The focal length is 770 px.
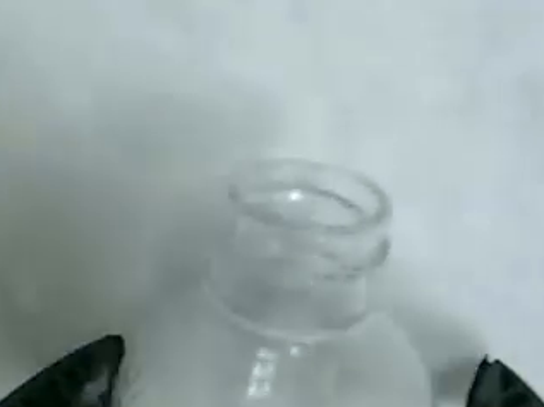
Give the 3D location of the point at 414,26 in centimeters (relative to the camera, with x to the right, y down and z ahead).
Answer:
(1.8, -2.2, 10.4)

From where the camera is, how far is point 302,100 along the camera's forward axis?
0.350ft

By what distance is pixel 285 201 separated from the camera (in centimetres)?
11.2

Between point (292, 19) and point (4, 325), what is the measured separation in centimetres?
6.4

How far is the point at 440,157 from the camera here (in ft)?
0.366

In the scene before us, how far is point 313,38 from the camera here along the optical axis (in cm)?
10.4

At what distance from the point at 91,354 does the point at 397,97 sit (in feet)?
0.191

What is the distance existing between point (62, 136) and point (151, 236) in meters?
0.019

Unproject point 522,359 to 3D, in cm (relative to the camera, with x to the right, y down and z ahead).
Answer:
(3.9, 2.5, 12.5)

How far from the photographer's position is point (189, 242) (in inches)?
4.50

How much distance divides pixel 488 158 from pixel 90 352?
6.4 cm

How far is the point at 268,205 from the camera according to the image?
0.112 m

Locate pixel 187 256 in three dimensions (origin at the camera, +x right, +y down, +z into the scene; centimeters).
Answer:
(-1.3, 0.8, 11.5)

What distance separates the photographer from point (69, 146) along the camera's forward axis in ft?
0.353

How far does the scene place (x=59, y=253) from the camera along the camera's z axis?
0.114m

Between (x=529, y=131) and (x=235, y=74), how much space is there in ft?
0.133

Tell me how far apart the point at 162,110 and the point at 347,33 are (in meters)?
0.026

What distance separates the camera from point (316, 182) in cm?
11.1
